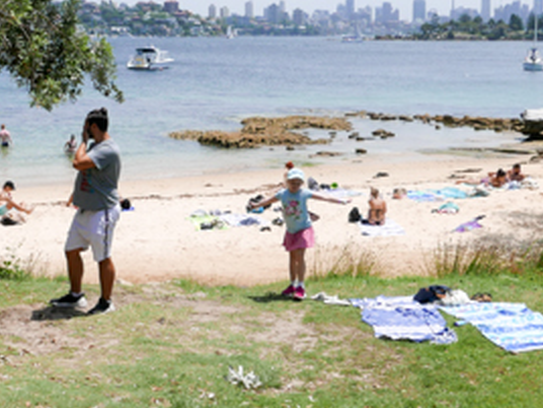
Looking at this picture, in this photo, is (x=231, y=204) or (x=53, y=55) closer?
(x=53, y=55)

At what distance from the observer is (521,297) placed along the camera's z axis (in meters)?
10.1

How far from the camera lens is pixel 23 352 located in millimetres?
7574

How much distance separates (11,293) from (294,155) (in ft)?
97.0

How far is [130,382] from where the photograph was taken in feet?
22.4

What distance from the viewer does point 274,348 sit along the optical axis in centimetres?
811

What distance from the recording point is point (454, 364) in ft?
25.2

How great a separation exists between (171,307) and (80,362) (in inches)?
80.9

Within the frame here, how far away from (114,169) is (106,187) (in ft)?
0.68

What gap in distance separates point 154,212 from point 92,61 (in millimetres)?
11635

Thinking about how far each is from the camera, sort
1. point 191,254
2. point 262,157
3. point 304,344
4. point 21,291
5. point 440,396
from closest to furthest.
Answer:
point 440,396 → point 304,344 → point 21,291 → point 191,254 → point 262,157

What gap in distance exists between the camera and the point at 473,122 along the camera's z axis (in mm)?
52434

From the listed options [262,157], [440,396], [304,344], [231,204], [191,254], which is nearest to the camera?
[440,396]

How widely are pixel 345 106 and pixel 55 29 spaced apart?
176 ft

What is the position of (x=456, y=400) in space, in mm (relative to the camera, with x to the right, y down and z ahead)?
(1338, 1410, 6828)

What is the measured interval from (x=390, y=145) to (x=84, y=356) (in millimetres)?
36685

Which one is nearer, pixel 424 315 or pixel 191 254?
pixel 424 315

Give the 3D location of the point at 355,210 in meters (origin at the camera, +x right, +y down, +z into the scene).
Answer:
(1.86, 0.12, 20.73)

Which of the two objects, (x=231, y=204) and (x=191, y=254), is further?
(x=231, y=204)

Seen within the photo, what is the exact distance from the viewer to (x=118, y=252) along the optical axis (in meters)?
17.7

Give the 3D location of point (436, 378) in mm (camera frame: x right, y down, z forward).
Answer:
(1279, 1341, 7319)

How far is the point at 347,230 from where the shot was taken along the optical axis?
1987cm

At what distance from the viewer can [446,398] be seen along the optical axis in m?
6.88
